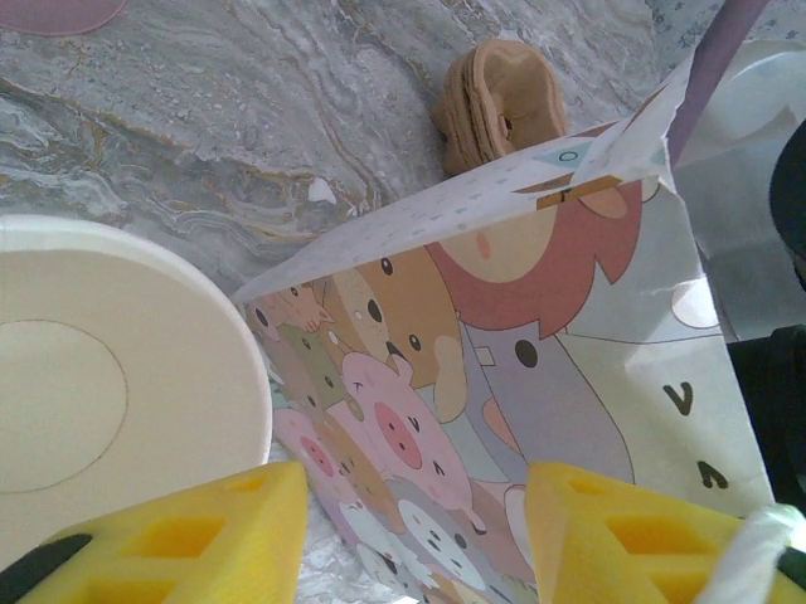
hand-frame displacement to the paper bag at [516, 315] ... Right by 2.4 cm, up by 1.9 cm and forward by 3.5 cm
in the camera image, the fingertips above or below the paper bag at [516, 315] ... Below
